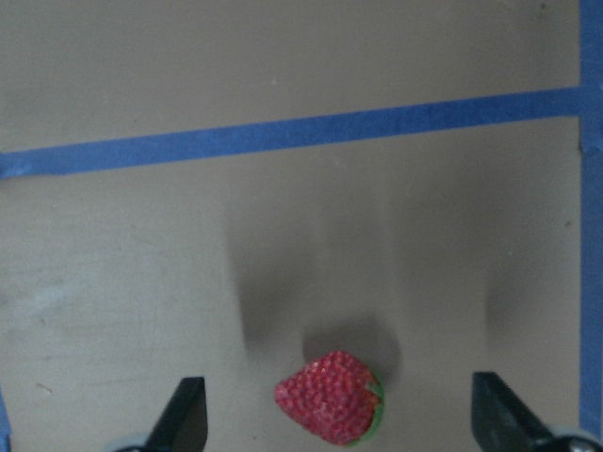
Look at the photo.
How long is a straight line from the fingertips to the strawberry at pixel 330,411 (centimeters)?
about 1.3 centimeters
